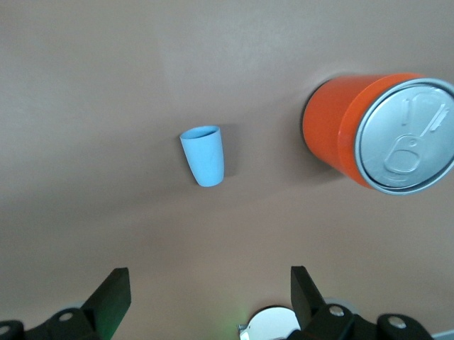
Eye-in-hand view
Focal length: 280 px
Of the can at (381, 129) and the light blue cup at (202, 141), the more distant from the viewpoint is the light blue cup.
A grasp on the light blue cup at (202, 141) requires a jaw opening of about 7.0 centimeters.
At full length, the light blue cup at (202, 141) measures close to 12.1 centimeters.
